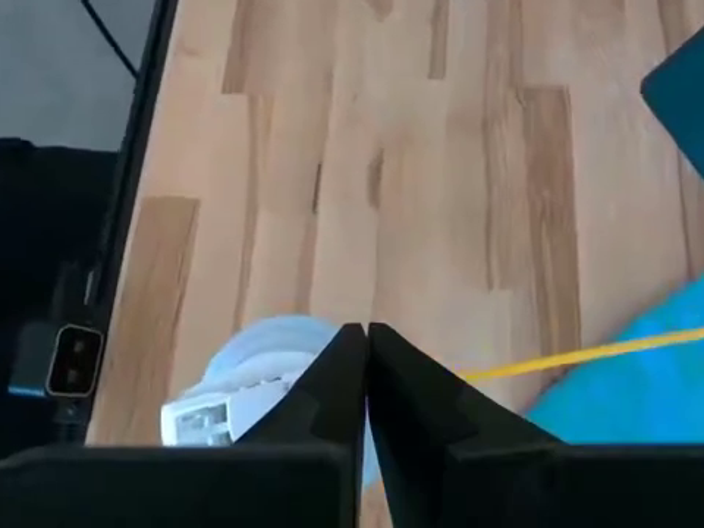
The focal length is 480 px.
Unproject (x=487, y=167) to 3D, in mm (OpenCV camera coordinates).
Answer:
(98, -70, 353)

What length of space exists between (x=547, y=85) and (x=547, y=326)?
183mm

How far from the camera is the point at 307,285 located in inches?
13.17

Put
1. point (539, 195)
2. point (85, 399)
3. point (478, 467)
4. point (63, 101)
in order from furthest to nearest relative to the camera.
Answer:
point (63, 101) > point (539, 195) > point (85, 399) > point (478, 467)

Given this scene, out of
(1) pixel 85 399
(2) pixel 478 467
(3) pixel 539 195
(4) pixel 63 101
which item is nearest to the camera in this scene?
(2) pixel 478 467

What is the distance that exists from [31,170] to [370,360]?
62.8 centimetres

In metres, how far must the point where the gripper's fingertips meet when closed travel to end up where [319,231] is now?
0.24

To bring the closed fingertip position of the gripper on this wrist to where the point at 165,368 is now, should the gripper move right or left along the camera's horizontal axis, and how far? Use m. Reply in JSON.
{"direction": "left", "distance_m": 0.134}

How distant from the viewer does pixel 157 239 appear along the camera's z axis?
13.63 inches

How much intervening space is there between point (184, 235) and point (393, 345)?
0.29 metres

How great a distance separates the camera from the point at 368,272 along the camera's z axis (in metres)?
0.34

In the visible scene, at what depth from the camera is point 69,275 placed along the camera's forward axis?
0.30 meters

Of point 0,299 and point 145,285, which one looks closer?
point 145,285

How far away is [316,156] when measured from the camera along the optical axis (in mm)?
361

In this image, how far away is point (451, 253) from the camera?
1.109ft

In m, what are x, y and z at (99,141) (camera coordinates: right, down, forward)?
(-0.673, -0.325, 1.223)

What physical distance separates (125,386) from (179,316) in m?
0.06

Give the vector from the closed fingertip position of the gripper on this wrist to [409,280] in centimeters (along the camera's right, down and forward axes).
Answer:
(3.6, -0.7, 22.4)

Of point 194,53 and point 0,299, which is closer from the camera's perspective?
point 194,53

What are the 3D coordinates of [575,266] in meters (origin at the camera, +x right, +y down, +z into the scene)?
(0.151, 0.002, 0.333)

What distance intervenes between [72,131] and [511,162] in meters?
1.27

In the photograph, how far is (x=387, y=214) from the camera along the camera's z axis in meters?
0.35

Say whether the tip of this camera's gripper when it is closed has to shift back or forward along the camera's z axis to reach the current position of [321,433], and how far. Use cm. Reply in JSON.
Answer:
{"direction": "back", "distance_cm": 5.0}

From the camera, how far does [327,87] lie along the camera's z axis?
37.6 centimetres

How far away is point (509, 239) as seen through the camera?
0.34 metres

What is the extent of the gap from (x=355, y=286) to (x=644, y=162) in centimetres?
22.4

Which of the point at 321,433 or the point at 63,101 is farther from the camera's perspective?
the point at 63,101
